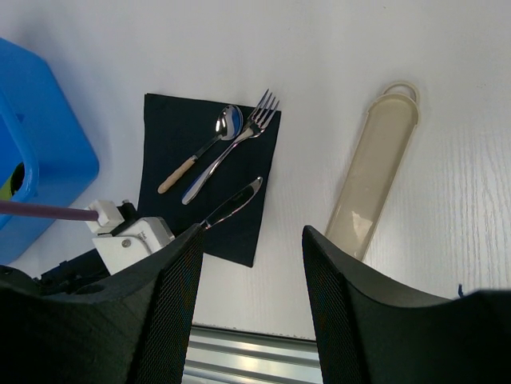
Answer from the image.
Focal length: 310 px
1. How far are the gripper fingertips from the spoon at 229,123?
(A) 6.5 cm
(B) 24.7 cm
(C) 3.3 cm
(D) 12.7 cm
B
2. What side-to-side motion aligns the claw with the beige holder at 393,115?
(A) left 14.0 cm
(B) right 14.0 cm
B
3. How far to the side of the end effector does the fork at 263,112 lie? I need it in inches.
Right 0.4 in.
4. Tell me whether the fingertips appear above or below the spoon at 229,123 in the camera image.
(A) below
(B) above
A
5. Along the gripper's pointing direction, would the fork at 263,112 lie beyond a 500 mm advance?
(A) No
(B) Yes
A
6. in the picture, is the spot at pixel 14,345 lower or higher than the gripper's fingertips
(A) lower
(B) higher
A
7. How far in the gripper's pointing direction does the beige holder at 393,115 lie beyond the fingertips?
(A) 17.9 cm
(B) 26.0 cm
A
